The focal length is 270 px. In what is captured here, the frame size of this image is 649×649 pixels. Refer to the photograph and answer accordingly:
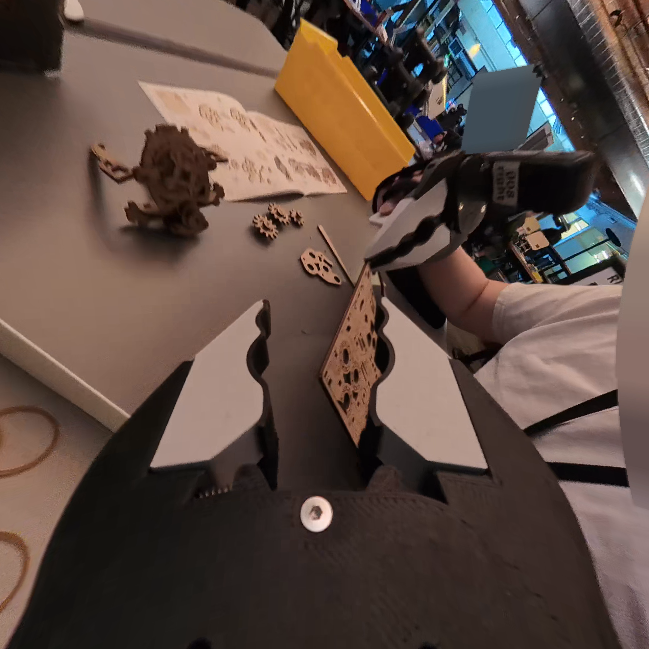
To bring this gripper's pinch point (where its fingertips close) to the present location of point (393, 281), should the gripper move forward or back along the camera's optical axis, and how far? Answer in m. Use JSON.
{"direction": "forward", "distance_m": 0.316}

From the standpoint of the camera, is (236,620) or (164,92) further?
(164,92)

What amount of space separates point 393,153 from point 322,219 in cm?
22.0

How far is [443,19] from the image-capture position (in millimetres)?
4658

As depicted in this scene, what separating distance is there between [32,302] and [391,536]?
7.69 inches

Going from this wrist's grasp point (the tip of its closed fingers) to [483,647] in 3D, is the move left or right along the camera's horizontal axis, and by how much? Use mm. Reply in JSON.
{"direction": "right", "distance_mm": 22}

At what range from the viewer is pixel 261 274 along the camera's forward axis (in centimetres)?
26.5

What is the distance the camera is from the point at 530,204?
24.2 centimetres

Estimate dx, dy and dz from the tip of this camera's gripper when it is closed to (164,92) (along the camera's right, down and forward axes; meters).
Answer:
(-0.166, -0.227, 0.130)

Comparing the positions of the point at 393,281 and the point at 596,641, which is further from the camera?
the point at 393,281

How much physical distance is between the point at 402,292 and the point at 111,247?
40.2cm

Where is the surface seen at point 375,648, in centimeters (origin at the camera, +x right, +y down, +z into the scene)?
(0.7, 4.4, 3.7)

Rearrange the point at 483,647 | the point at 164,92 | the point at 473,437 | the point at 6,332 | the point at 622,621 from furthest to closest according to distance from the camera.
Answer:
the point at 164,92 > the point at 622,621 > the point at 6,332 > the point at 473,437 > the point at 483,647

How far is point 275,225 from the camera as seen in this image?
0.301 metres

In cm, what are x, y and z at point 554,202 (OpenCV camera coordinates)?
(18.8, -10.0, 22.3)

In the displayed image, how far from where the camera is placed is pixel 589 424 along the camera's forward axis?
268mm

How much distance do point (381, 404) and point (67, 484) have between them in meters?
0.147

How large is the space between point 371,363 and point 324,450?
0.268ft

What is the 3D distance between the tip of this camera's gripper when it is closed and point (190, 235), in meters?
0.148

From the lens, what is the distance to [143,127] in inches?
9.74

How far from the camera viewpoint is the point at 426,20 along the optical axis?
4717mm

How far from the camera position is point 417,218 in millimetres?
240

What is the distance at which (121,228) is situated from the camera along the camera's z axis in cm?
19.2

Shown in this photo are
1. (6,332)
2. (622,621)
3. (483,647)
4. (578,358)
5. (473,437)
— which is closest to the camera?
(483,647)

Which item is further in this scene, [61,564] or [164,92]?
[164,92]

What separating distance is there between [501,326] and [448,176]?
27.5 cm

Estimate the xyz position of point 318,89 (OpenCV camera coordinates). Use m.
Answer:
(-0.010, -0.409, 0.473)
